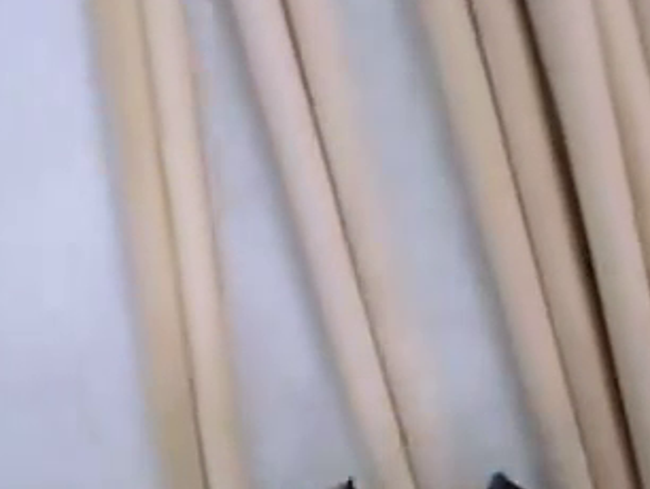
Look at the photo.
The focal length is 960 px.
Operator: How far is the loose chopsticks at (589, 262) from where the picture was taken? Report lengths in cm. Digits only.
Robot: 12.4
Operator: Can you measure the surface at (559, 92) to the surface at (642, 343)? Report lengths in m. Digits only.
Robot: 0.034
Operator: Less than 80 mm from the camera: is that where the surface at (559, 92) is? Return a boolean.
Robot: False
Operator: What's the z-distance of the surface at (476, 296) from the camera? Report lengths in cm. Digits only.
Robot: 12.8
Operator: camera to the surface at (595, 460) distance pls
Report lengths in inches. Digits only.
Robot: 4.9
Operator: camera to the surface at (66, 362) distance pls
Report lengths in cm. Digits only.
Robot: 13.9
